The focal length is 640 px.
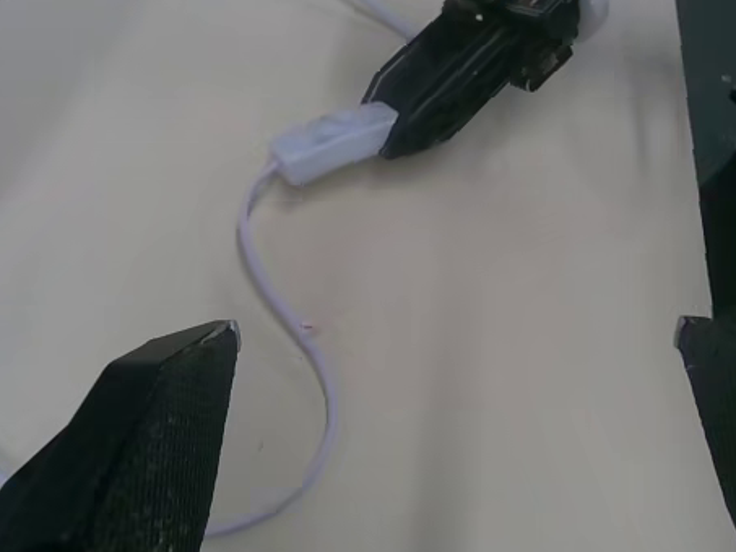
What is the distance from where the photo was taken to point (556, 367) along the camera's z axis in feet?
0.80

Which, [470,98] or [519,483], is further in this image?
[470,98]

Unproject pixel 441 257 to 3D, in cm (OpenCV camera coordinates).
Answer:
(3.1, -0.8, 26.9)

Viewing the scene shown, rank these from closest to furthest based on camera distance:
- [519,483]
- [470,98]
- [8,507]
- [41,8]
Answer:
[8,507], [519,483], [470,98], [41,8]

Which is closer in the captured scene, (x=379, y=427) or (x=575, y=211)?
(x=379, y=427)

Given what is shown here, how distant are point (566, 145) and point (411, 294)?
4.84 inches

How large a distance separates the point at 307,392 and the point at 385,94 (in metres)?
0.14

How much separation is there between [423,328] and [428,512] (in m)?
0.07

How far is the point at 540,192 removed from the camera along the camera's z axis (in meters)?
0.29

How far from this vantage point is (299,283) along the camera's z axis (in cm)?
25.5

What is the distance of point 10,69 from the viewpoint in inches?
12.56

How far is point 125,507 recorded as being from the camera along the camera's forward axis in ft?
0.21

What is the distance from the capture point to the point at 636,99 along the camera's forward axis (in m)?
0.34

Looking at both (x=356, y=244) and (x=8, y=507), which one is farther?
(x=356, y=244)

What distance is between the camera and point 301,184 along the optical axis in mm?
284

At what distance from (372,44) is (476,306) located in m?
0.17

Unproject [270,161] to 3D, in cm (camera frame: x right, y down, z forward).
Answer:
(-4.3, -5.1, 29.0)

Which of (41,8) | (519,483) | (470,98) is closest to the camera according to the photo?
(519,483)

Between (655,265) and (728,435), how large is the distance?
209 millimetres

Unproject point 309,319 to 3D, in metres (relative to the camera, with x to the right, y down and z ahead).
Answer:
(-0.022, 0.016, 0.246)

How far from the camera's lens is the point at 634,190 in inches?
11.85

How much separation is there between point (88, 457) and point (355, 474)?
15.7cm

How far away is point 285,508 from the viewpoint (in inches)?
8.02
